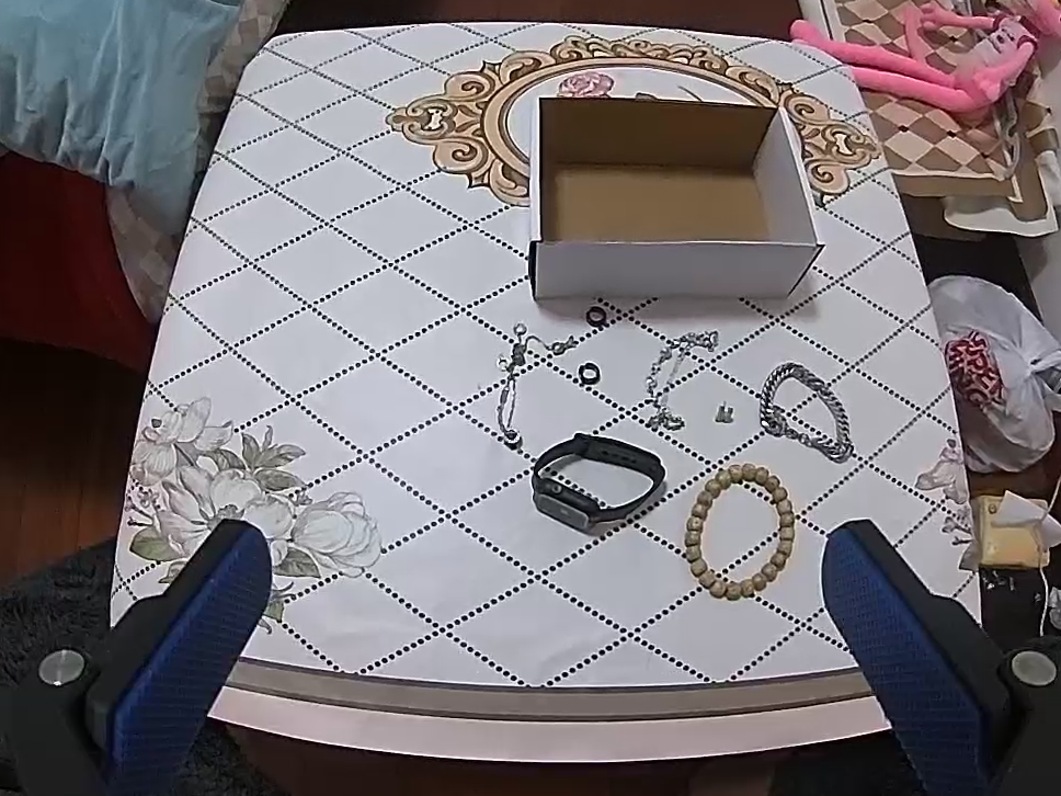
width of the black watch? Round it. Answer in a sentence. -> I'd estimate 7 centimeters.
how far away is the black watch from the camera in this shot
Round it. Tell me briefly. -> 38 centimeters from the camera.
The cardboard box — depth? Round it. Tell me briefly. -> Approximately 48 centimeters.
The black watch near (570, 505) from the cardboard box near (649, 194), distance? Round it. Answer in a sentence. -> I'd say 23 centimeters.
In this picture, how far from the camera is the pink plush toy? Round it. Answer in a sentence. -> I'd estimate 72 centimeters.
